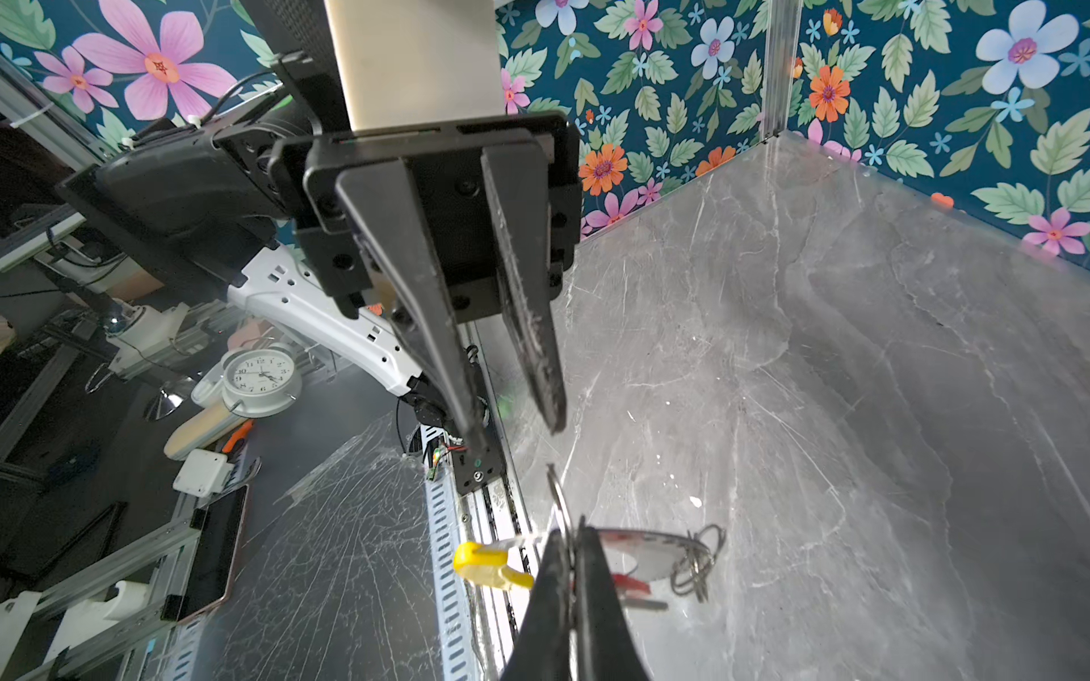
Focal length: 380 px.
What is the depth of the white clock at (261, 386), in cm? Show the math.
True span ≈ 11.8 cm
Edge pixels: (254, 349), (267, 415)
Span in pixels = √((267 - 254)² + (415 - 349)²) = 67 px
Depth = focal length × true span / span in pixels = 380 × 11.8 / 67 = 66.9 cm
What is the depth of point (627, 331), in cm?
60.0
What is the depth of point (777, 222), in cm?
64.2
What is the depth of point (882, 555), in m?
0.357
